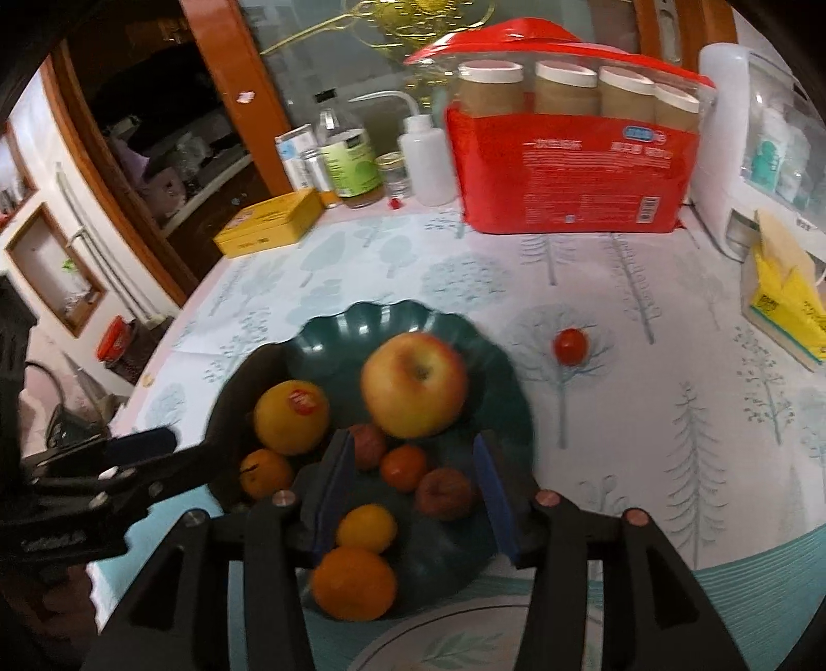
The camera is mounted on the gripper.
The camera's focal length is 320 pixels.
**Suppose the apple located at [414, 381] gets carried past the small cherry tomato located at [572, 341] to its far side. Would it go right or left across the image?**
right

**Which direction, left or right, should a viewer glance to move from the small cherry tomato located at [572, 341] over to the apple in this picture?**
left

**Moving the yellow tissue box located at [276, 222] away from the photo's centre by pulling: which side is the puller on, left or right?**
left

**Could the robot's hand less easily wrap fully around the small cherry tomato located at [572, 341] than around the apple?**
no

